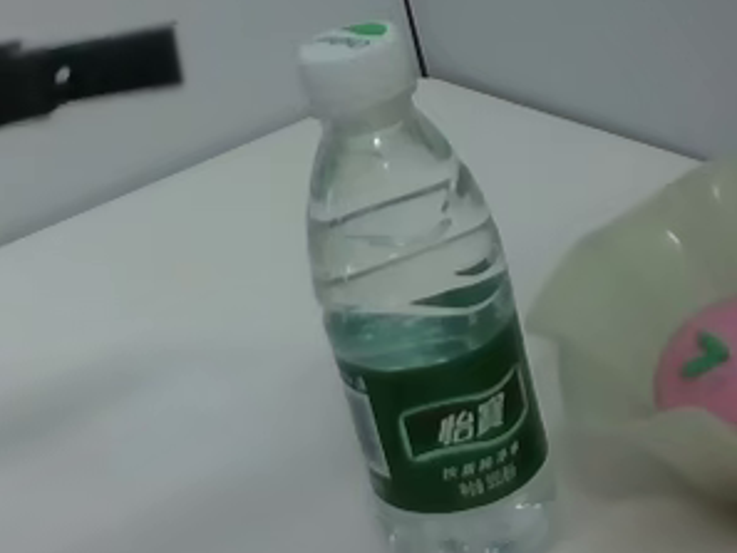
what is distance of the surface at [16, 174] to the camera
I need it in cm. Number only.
87.4
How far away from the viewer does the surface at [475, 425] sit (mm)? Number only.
465
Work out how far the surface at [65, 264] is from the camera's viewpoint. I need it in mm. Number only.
822
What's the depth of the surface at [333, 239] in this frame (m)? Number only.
0.455
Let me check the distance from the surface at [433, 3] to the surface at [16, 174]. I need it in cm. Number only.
27.6
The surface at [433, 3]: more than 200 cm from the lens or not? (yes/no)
no
